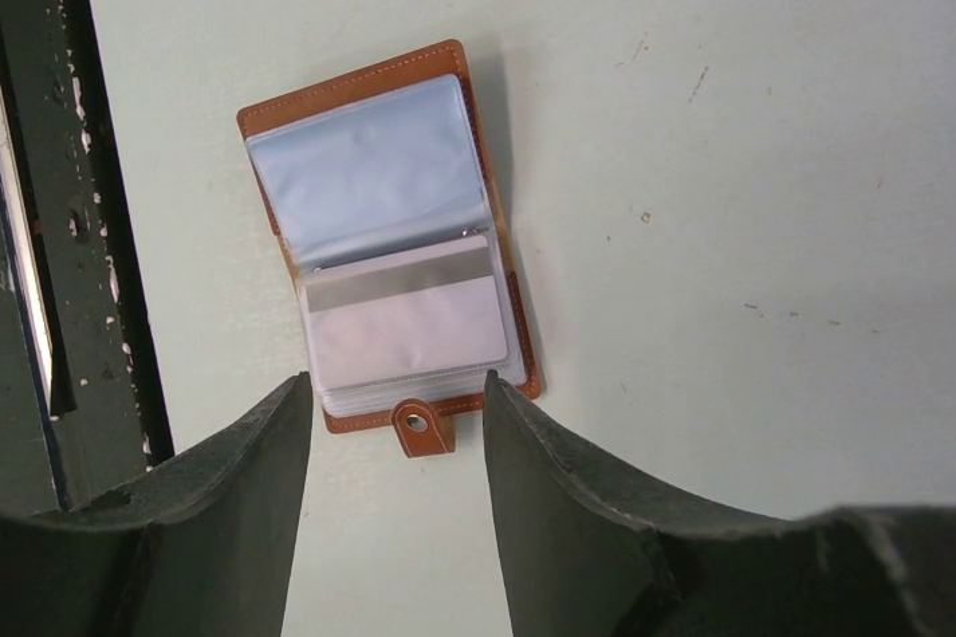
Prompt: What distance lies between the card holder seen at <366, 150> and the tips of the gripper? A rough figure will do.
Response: 0.13 m away.

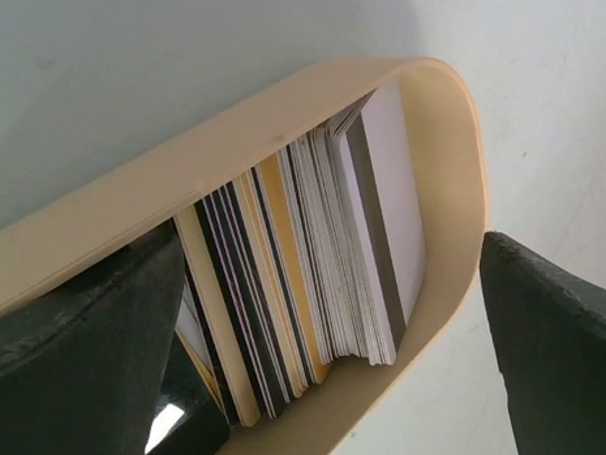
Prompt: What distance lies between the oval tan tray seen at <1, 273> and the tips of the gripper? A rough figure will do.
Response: 0.08 m away.

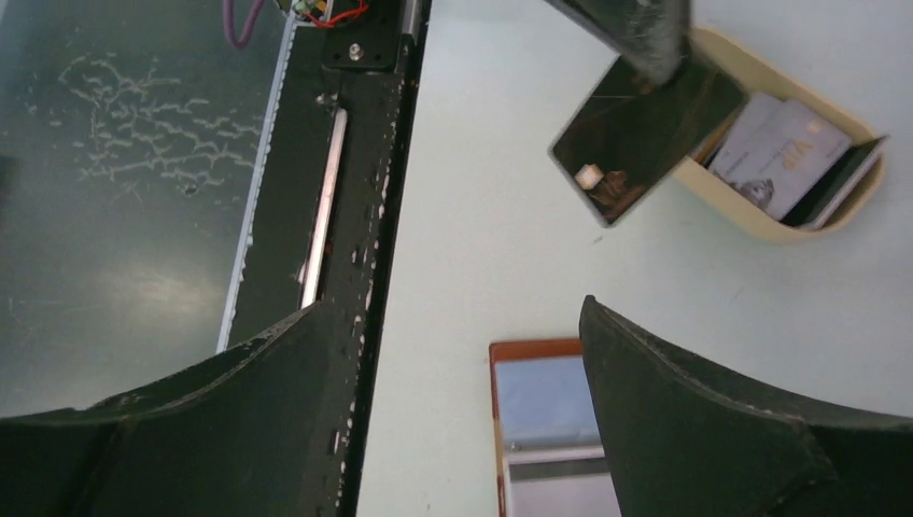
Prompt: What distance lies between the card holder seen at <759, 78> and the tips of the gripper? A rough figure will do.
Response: 0.35 m away.

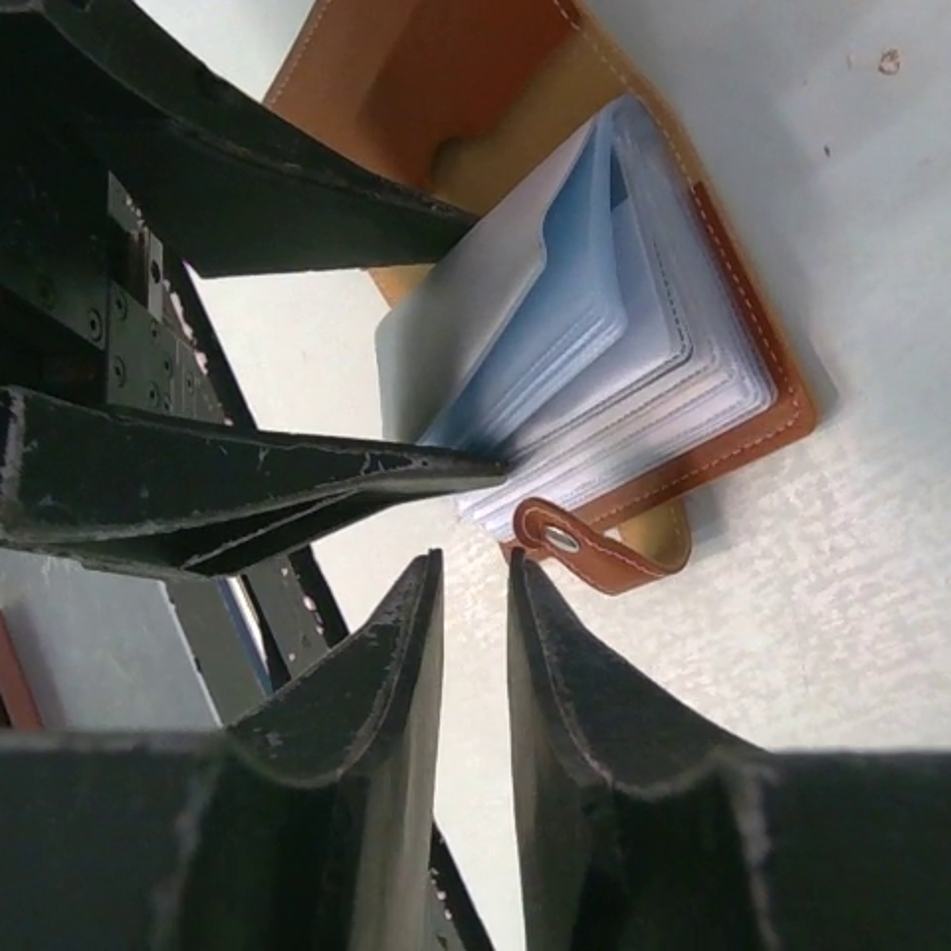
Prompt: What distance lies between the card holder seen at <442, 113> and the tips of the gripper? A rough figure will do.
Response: 0.12 m away.

